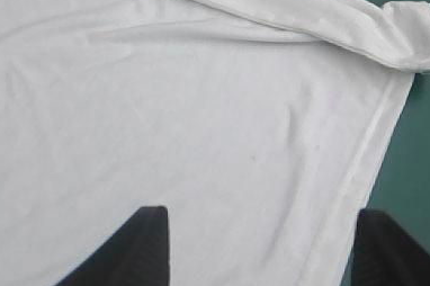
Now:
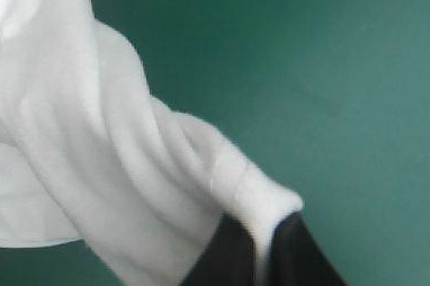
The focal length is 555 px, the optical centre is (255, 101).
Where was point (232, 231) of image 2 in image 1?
on the gripper
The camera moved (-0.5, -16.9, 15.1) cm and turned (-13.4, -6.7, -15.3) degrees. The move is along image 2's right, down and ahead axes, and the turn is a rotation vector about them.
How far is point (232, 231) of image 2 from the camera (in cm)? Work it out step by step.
Match in image 1: it moves with the camera, so can't triangulate
Depth by eye ≈ 10.5 cm
